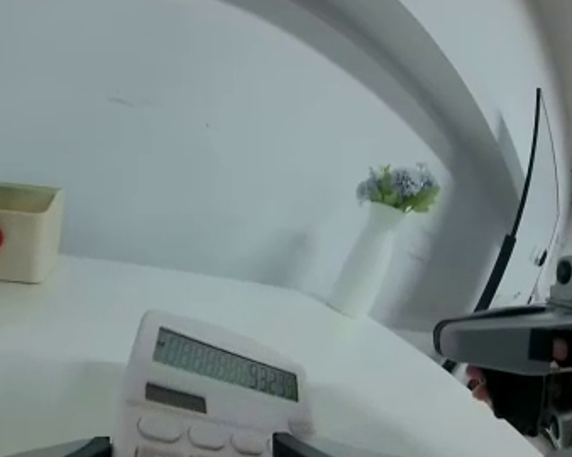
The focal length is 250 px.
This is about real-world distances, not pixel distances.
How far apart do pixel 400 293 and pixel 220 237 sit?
0.811m

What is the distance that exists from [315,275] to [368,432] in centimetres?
56.2

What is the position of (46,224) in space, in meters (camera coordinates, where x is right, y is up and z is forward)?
(-0.244, 0.023, 0.197)

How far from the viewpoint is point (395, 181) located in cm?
52.4

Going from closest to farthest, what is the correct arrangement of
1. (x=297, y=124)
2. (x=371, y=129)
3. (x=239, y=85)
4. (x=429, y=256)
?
(x=239, y=85), (x=297, y=124), (x=371, y=129), (x=429, y=256)

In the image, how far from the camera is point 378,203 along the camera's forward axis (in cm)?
56.0

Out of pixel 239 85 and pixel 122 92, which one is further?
pixel 239 85

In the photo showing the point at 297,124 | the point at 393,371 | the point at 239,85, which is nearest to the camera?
the point at 393,371

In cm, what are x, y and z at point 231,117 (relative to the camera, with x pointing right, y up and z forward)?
(-10.4, 23.9, 54.8)

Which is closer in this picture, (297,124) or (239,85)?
(239,85)

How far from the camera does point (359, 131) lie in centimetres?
75.3

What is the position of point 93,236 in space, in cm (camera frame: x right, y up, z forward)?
(-37.0, 0.6, 41.6)

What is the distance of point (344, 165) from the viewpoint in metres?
0.741

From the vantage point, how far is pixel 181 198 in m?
0.513

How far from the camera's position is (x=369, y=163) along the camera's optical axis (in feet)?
2.609

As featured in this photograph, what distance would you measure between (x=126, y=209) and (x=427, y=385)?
629mm

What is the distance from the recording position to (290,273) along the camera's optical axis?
0.708 meters

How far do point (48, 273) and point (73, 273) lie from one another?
0.040 m

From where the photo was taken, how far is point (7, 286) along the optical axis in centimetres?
16.3

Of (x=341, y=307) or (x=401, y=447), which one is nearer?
(x=401, y=447)

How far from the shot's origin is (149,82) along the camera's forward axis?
1.459ft

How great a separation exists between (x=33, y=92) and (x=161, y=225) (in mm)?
370

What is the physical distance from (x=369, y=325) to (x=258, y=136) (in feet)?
1.563
